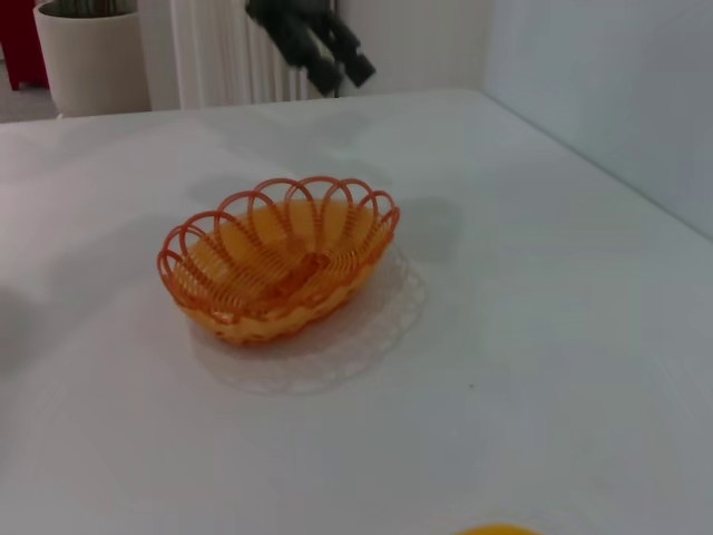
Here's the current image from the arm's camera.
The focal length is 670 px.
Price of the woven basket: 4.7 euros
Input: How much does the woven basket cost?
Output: The woven basket costs 4.7 euros.
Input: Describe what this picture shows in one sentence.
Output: An orange woven basket with a looped rim sits on a shiny white surface, with a plant pot and a blurry dark object in the background.
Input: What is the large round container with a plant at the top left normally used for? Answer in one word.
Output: Planting
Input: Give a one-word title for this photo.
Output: Basket
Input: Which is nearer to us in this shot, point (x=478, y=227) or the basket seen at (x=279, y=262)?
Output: the basket seen at (x=279, y=262)
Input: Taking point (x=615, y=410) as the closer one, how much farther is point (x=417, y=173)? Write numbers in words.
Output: two hundred sixty-one millimetres
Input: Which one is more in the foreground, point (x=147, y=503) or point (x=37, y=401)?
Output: point (x=147, y=503)
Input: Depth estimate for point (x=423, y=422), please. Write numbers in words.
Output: three hundred fifty-two millimetres
